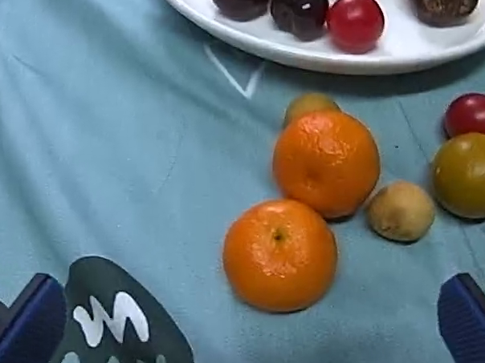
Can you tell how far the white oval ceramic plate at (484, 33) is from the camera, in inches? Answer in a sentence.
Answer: From the viewpoint of this photo, the white oval ceramic plate at (484, 33) is 9.8 inches away.
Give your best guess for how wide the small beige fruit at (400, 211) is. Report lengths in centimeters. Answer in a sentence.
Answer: The true width of the small beige fruit at (400, 211) is 2.7 centimeters.
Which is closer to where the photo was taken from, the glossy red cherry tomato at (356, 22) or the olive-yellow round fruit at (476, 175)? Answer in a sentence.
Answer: Out of the glossy red cherry tomato at (356, 22) and the olive-yellow round fruit at (476, 175), closest to the camera is the olive-yellow round fruit.
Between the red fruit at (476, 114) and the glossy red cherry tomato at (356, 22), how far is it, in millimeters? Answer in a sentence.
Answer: The distance of the glossy red cherry tomato at (356, 22) from the red fruit at (476, 114) is about 79 millimeters.
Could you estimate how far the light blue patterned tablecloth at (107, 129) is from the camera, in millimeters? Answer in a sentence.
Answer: Along the camera's viewing axis, the light blue patterned tablecloth at (107, 129) is 248 millimeters out.
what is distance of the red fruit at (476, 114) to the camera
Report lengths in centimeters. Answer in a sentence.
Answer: The red fruit at (476, 114) appears at a camera distance of 22.1 centimeters.
